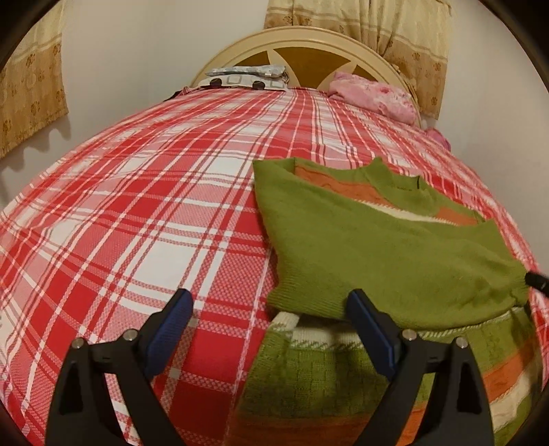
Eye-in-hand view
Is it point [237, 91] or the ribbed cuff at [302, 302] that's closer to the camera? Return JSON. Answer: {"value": "ribbed cuff at [302, 302]"}
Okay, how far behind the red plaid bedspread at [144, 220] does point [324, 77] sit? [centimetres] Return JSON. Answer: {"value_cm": 98.4}
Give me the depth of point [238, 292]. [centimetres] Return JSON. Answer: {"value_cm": 14.4}
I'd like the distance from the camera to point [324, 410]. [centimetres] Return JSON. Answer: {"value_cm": 8.2}
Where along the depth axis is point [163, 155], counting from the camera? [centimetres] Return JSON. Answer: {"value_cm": 28.8}
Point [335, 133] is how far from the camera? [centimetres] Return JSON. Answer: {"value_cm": 44.1}
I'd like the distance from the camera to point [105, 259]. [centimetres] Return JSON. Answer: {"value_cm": 14.8}
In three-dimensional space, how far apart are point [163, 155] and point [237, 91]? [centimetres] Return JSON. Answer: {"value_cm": 89.9}
